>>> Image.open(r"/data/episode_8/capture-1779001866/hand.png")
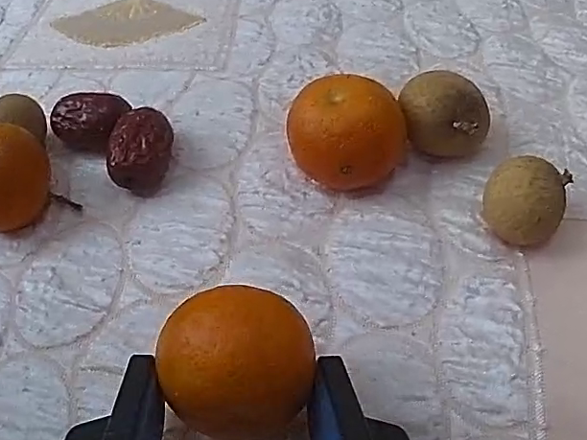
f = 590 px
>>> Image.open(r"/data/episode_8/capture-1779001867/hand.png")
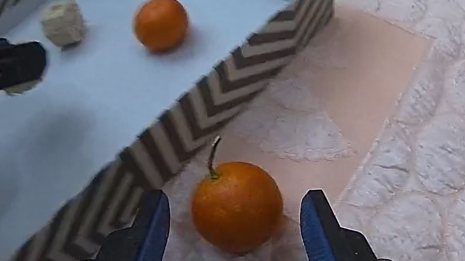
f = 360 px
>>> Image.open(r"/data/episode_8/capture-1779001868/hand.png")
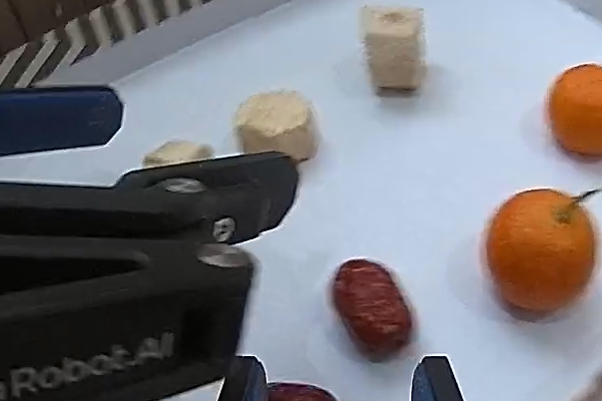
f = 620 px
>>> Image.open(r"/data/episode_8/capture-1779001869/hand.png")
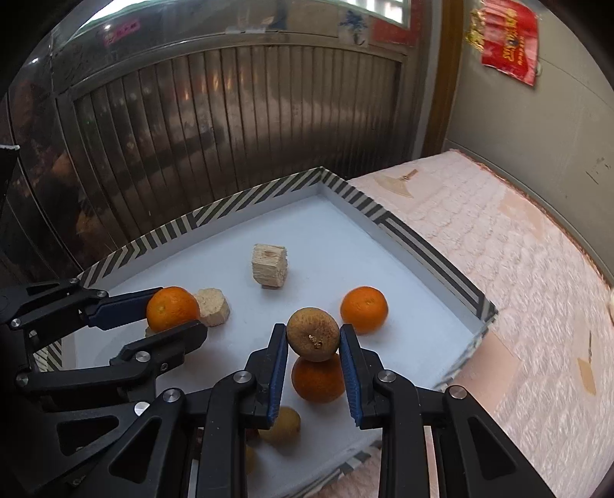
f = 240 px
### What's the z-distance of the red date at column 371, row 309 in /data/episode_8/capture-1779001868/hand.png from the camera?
The depth of the red date at column 371, row 309 in /data/episode_8/capture-1779001868/hand.png is 6.1in.

